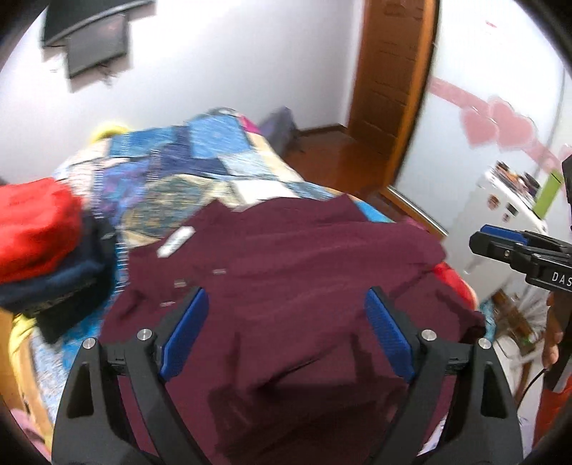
[request] From where the camera sits, does point (301, 112) lie nearer than point (414, 154)?
[A] Yes
[B] No
[reply] B
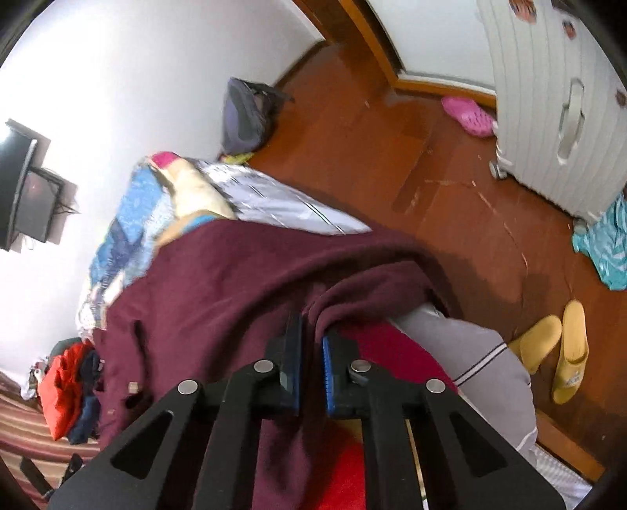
[request] From where the camera sits, does point (430, 250) lie nearer than point (200, 102)?
[A] No
[B] Yes
[reply] B
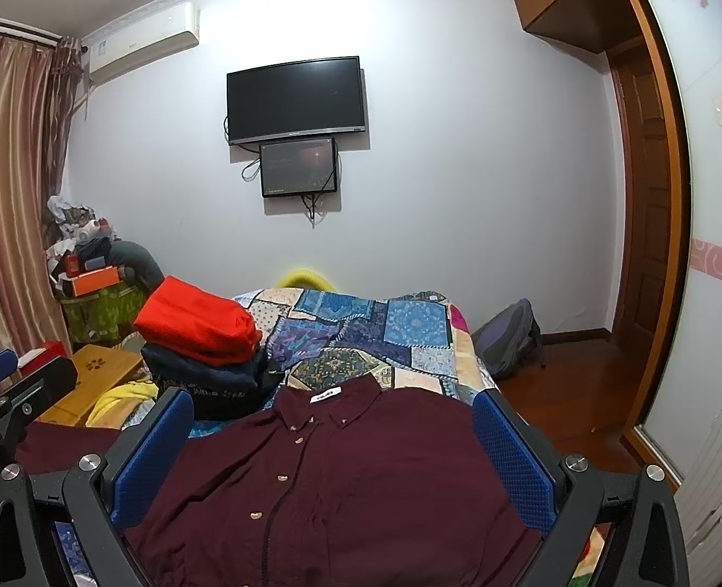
[request] From where the camera sits, does point (569, 282) lie nearer than point (51, 324)?
[A] No
[B] Yes
[reply] A
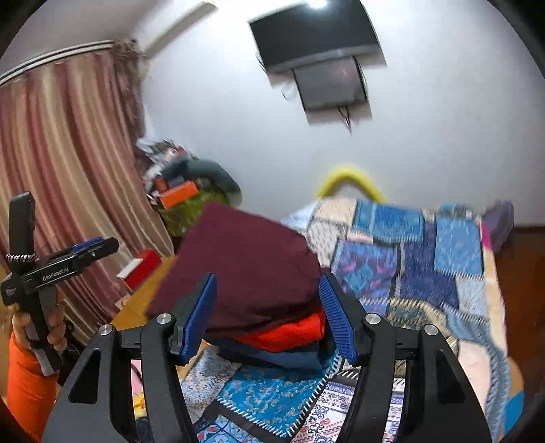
[request] From where the camera sits, does point (185, 242) lie nearer than point (117, 83)?
[A] No
[B] Yes
[reply] B
